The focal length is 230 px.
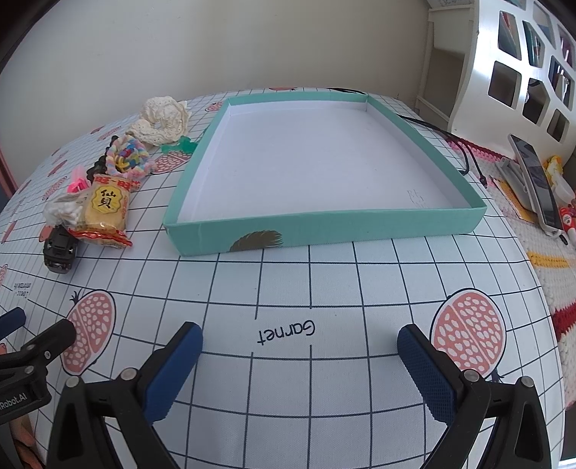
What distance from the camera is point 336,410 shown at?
0.271 ft

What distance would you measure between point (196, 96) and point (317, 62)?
0.340 meters

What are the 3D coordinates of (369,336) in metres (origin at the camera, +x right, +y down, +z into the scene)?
(0.042, 0.052, 0.107)

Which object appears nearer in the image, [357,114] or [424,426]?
[424,426]

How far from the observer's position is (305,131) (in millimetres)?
266

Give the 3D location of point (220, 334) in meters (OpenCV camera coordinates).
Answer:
(-0.036, 0.051, 0.110)

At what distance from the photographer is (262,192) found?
0.186 m

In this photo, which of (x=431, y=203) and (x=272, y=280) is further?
(x=431, y=203)

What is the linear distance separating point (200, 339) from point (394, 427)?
10.6 cm

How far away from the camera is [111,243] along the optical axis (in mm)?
146

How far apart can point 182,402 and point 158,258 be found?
9.8cm

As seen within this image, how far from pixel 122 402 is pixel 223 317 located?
0.250 feet

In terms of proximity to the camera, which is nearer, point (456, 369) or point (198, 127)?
point (456, 369)

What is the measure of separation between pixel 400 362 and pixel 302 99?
14.41 inches

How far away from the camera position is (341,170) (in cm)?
20.6

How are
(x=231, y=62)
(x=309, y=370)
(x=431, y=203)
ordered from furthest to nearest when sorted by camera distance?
(x=231, y=62), (x=431, y=203), (x=309, y=370)

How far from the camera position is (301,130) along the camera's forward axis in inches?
10.59

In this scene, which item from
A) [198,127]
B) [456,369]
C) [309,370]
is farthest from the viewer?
[198,127]

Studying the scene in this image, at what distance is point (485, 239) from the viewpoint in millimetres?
150

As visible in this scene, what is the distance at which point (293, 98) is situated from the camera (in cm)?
32.7

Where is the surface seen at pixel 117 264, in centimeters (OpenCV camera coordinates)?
(-13.1, 2.0, 14.4)

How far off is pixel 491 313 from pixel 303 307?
0.130 metres

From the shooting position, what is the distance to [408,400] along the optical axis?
0.266 ft
